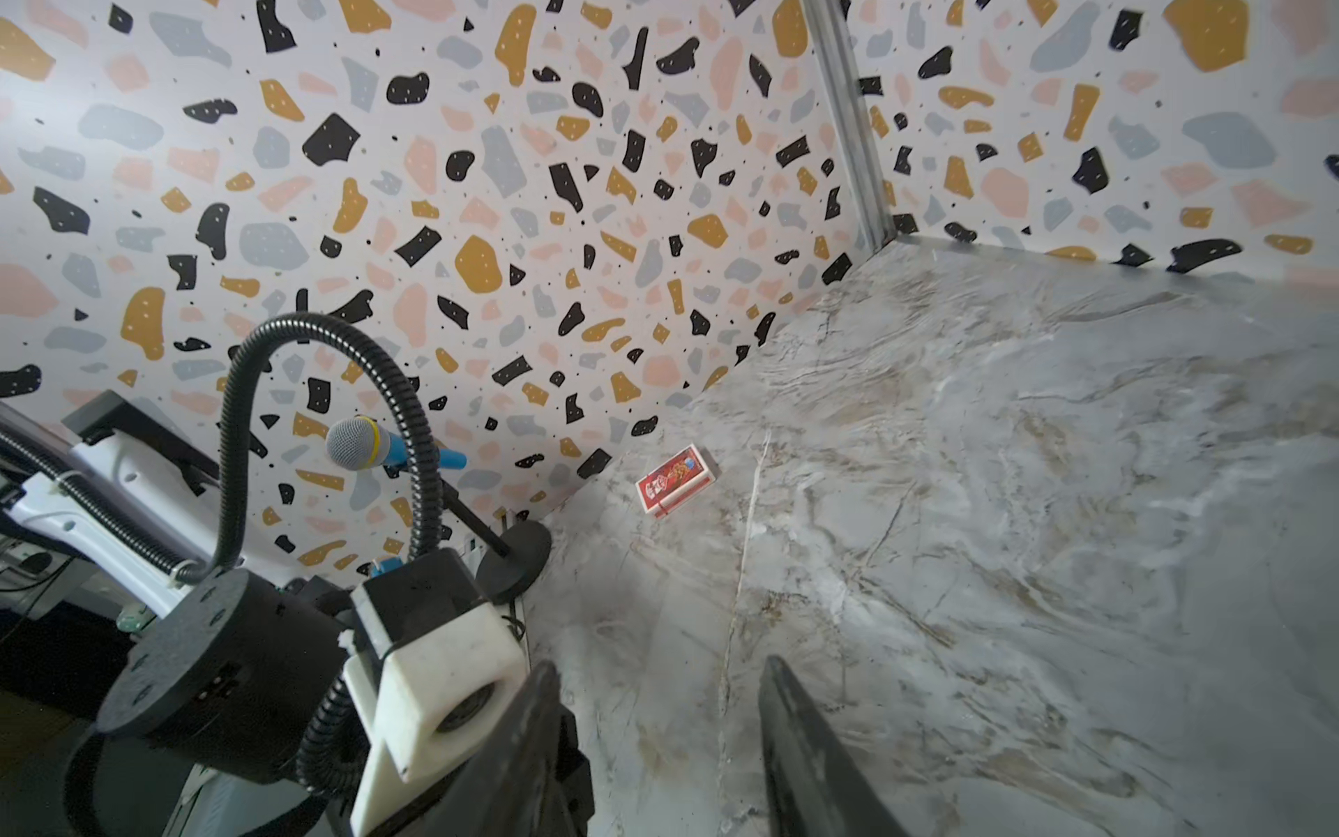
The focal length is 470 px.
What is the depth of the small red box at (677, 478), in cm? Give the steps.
True span ≈ 9.2 cm
Opposite edges: (642, 504), (706, 459)
Span in pixels = √((706 - 642)² + (504 - 459)²) = 78 px
Depth = focal length · true span / span in pixels = 470 · 9.2 / 78 = 55.4 cm
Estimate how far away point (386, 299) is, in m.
0.585
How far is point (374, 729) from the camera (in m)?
0.131
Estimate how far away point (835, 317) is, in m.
0.655
